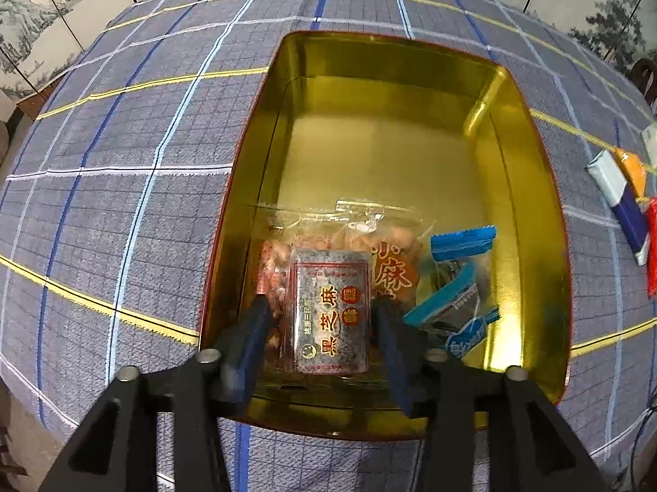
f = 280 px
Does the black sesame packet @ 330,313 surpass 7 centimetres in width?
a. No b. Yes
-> a
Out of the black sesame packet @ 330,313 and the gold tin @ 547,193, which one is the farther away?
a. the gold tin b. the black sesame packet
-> a
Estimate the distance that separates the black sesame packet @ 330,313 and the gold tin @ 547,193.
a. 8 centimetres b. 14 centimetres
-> b
